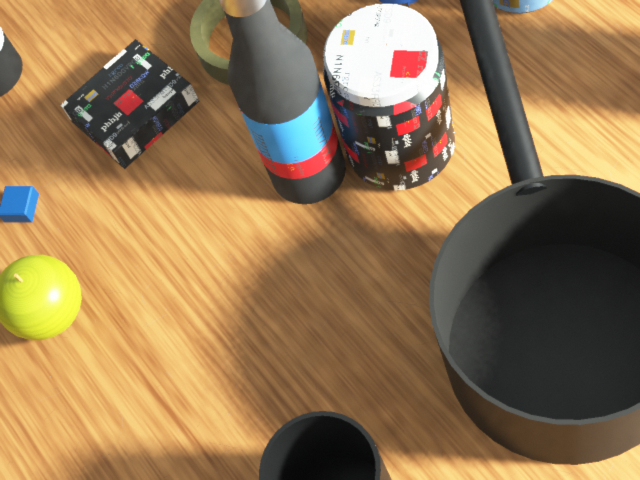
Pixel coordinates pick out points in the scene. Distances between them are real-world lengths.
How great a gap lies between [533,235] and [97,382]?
13.27 inches

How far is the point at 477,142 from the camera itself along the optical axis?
0.873m

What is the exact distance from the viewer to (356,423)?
689mm

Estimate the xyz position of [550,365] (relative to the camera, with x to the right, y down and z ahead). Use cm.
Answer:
(15.9, 8.6, 77.8)

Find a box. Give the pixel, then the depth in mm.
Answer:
(130, 103), 916 mm

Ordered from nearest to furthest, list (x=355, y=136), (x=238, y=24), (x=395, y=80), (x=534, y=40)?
(x=238, y=24) < (x=395, y=80) < (x=355, y=136) < (x=534, y=40)

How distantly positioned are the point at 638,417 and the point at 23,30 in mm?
634

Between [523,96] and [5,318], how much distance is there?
42.8 centimetres

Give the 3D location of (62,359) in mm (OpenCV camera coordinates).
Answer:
(-194, 90, 852)

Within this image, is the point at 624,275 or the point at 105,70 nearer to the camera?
the point at 624,275

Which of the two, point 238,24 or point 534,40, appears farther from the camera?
point 534,40

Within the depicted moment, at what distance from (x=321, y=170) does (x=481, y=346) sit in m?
0.176

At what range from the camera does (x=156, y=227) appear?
0.890m

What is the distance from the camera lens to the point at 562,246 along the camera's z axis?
2.679 ft

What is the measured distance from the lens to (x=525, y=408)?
768 mm

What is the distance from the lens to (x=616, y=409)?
2.481 ft

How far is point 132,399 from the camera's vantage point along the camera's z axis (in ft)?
2.714

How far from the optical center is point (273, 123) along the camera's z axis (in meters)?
0.774
